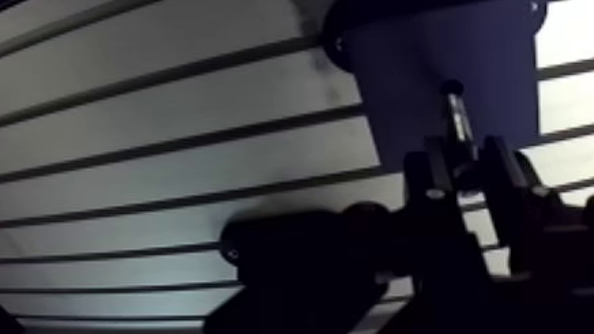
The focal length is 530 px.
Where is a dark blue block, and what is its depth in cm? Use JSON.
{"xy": [431, 23], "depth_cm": 19.6}
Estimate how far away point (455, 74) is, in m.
0.209
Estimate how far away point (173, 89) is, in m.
0.296
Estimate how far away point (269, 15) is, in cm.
26.9
